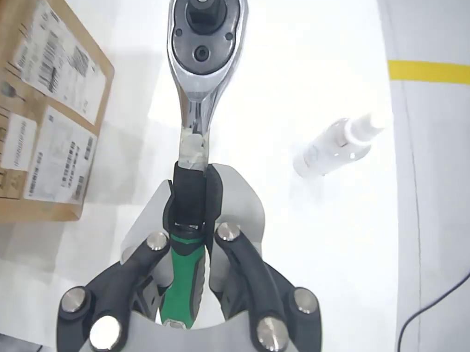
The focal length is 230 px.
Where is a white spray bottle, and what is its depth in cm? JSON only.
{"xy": [336, 148], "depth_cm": 19.4}
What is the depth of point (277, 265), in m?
0.269
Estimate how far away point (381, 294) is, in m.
0.249
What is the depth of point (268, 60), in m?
0.309
